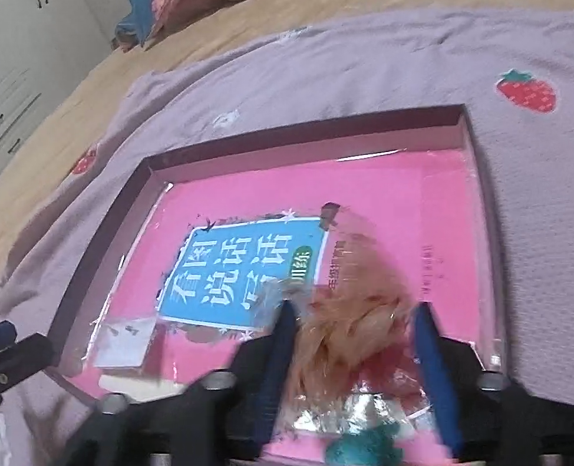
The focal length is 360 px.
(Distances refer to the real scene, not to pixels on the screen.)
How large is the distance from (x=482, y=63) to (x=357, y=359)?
1.026ft

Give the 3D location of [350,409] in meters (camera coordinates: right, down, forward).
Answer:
(0.029, 0.088, 0.163)

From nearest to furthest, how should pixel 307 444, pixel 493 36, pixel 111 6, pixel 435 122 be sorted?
pixel 307 444
pixel 435 122
pixel 493 36
pixel 111 6

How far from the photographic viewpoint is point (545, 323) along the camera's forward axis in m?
0.143

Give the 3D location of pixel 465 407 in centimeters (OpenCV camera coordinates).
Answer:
(3.7, 3.9, 6.5)

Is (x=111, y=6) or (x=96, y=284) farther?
(x=111, y=6)

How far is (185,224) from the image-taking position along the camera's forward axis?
30.8 cm

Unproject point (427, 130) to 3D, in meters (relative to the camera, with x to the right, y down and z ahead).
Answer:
(0.100, -0.075, 0.240)

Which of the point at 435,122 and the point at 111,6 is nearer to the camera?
the point at 435,122

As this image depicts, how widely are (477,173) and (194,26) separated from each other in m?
1.130

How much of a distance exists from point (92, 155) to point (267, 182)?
0.332 m

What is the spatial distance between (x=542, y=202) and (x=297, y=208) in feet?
0.557

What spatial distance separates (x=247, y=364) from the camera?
89 mm

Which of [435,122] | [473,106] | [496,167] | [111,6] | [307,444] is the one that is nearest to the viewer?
[307,444]

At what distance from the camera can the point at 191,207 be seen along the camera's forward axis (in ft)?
1.056

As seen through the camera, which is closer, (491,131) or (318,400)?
(318,400)

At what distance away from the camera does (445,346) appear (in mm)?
87

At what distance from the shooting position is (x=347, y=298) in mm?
165

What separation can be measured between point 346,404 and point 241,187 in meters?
0.203

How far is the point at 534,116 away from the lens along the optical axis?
22.5cm

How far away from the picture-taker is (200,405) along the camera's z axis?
73 millimetres

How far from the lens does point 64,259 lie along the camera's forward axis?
0.359 m

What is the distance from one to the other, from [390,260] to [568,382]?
4.83 inches
